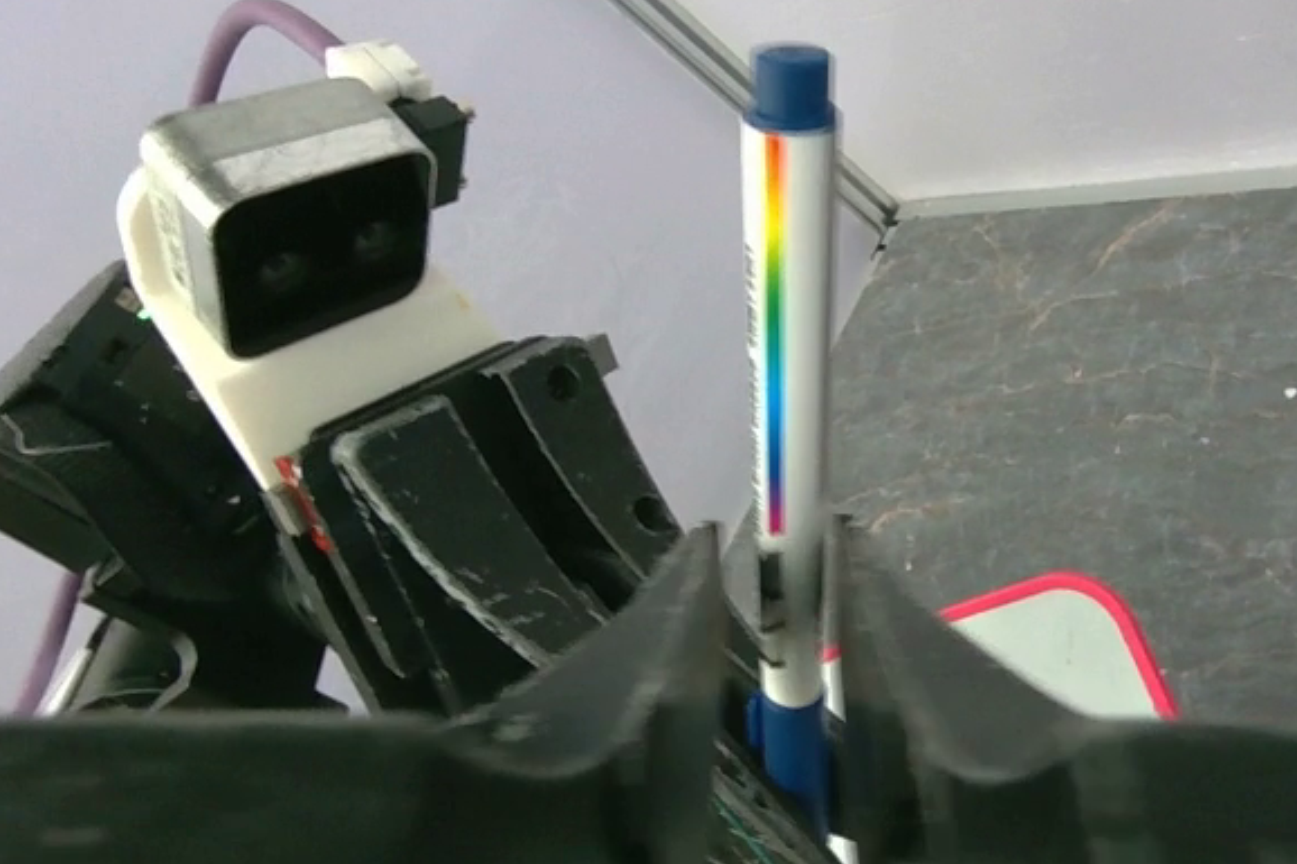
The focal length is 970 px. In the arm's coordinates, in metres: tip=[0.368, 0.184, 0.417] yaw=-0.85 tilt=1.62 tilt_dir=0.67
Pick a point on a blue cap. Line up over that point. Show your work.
Blue cap: pixel (793, 108)
Spot straight below the gripper: right of the picture
Error right in the picture ≈ 0.049 m (as if seen from straight overhead; perspective puts the point's pixel left of the landing spot)
Error up in the picture ≈ 0.005 m
Picture right, in the arm's axes = (cos(yaw), sin(yaw)) = (cos(-0.85), sin(-0.85)) = (0.660, -0.751)
Picture up, in the arm's axes = (-sin(yaw), cos(yaw)) = (0.751, 0.660)
Move = error right * picture right + error up * picture up = 0.049 * (0.660, -0.751) + 0.005 * (0.751, 0.660) = (0.036, -0.033) m
Goal = tip + move = (0.368, 0.184) + (0.036, -0.033) = (0.404, 0.151) m
Length of the move = sqrt(0.036^2 + (-0.033)^2) = 0.049 m
Lined up to begin with (within 0.02 m)? 0.049 >= 0.02, so no
